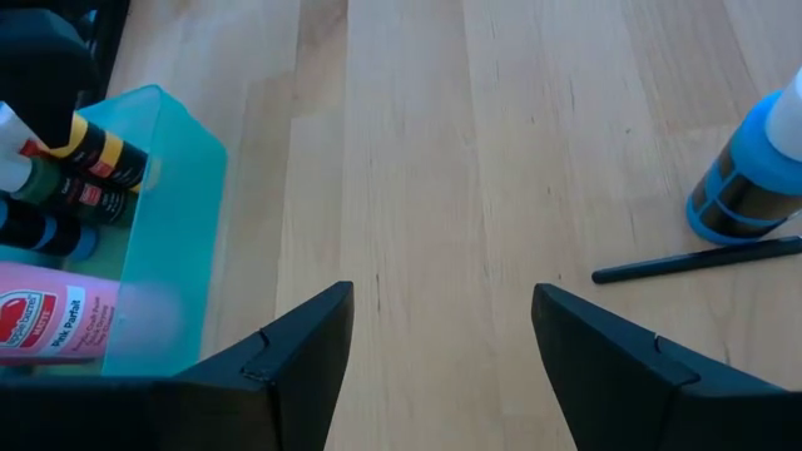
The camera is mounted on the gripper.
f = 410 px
1. What left-right and up-down translation of the end effector aligns it with the blue paint bottle seen at (744,199), leaving depth alone in mm? Roughly is fine.
114 to the right / 16 up
2. My fingers vs the white cap seen at (15,163): how far apart, left to right in mm? Roughly is fine.
290 to the left
3. How far forward of the tool tip is the blue paint bottle seen at (744,199), along the tool axis in mm? Roughly is fine.
45
